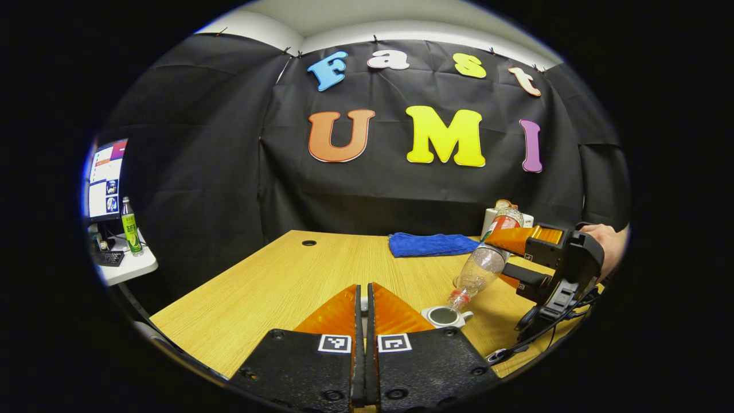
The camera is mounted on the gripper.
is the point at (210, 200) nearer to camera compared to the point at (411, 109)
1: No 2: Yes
2
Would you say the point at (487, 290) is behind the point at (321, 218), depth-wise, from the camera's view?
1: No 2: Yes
1
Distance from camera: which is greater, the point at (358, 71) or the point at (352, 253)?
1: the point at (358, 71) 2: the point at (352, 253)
1
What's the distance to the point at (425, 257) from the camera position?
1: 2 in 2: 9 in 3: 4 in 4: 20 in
4
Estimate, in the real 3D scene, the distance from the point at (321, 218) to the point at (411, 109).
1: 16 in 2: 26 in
2
